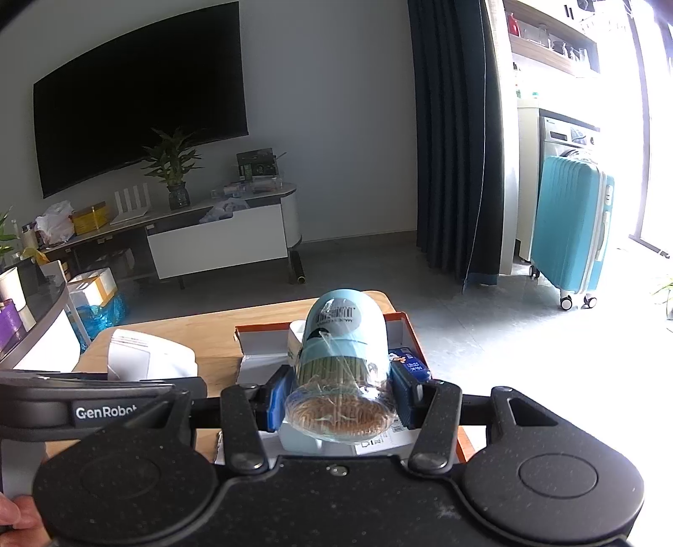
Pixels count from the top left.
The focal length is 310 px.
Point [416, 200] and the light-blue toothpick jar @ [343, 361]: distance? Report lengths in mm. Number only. 1604
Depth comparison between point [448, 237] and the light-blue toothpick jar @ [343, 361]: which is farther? point [448, 237]
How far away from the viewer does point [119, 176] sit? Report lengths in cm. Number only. 122.5
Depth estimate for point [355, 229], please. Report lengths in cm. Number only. 162.5
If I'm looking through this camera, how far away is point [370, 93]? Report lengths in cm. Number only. 128.5
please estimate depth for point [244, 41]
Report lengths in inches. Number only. 42.5
